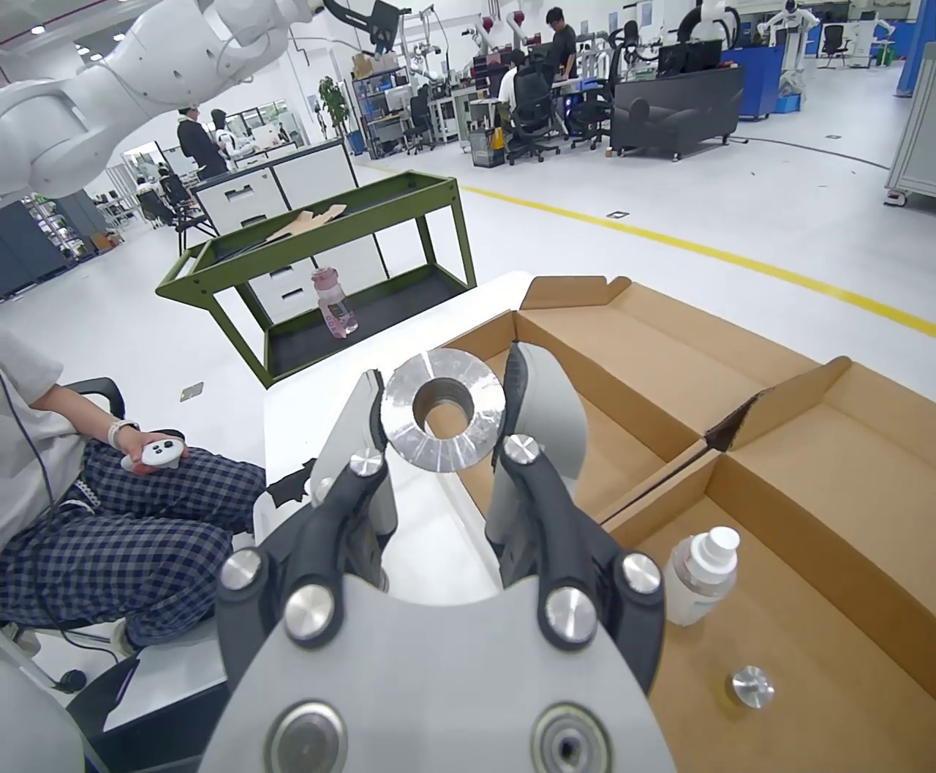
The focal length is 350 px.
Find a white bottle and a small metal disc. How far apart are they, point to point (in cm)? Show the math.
White bottle: at (702, 578), depth ≈ 20.6 cm
Small metal disc: at (749, 689), depth ≈ 19.7 cm
Difference across the image ≈ 8.3 cm
Depth difference = 20.6 - 19.7 = 0.9 cm
Total distance = √(difference across the image² + depth difference²) = √(8.3² + 0.9²) = 8.3 cm
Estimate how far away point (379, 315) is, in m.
1.17
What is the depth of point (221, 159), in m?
4.31
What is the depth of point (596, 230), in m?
2.24
